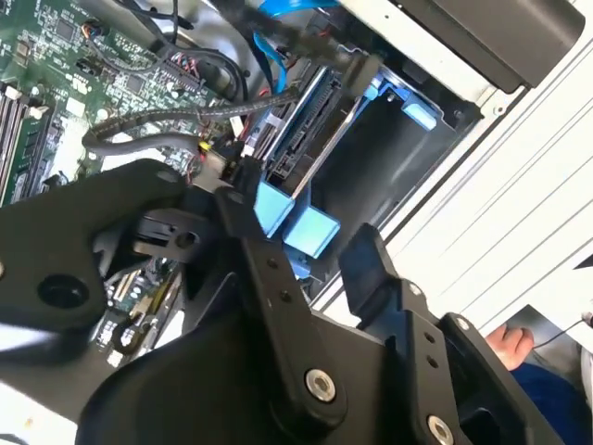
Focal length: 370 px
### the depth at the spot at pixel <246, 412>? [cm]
6.3 cm

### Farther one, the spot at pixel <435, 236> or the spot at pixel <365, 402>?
the spot at pixel <435, 236>

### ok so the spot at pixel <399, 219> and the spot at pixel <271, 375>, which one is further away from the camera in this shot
the spot at pixel <399, 219>

